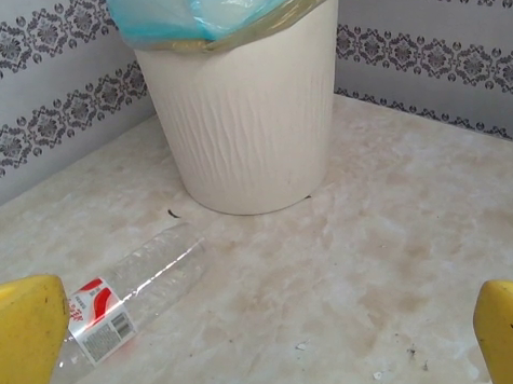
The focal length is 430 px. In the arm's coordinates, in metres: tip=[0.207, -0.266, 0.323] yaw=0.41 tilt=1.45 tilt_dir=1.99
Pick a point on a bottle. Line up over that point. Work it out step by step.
Bottle: at (134, 291)
Going straight down, the gripper lands: below the image
Gap right in the image ≈ -0.151 m
Gap up in the image ≈ 0.205 m
Image right, in the arm's axes = (cos(yaw), sin(yaw)) = (cos(0.41), sin(0.41)) = (0.917, 0.399)
Image up, in the arm's axes = (-sin(yaw), cos(yaw)) = (-0.399, 0.917)
Move = gap right · image right + gap up · image up = -0.151 · (0.917, 0.399) + 0.205 · (-0.399, 0.917) = (-0.220, 0.128) m
Target = tip + move = (0.207, -0.266) + (-0.220, 0.128) = (-0.013, -0.138) m
Length of the move = √((-0.220)² + 0.128²) = 0.255 m
Already lined up (within 0.02 m)? 0.255 ≥ 0.02, so no
